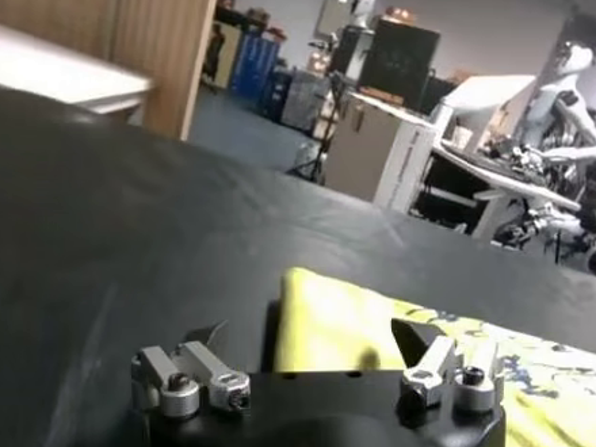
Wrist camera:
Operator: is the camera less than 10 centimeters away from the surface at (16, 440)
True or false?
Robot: False
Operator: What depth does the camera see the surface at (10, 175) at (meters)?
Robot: 0.344 meters
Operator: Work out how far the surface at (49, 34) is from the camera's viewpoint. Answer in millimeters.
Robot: 1285 millimeters
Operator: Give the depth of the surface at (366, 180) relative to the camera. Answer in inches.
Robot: 53.5 inches
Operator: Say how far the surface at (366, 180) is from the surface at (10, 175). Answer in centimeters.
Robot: 110.7 centimeters
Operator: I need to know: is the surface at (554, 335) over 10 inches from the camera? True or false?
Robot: True
